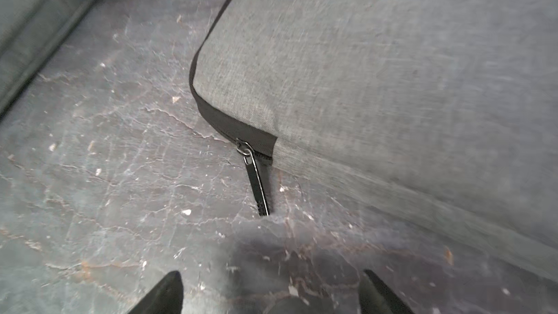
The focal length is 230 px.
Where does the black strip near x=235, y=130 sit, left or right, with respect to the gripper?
Going by the photo, left.
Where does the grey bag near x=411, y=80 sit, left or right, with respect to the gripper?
Going by the photo, right.
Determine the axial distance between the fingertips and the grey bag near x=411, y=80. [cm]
About 5.0cm.
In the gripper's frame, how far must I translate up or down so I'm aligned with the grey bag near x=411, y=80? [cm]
Move the gripper 7.1cm up.
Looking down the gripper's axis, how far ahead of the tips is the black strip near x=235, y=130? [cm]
6.1cm ahead.
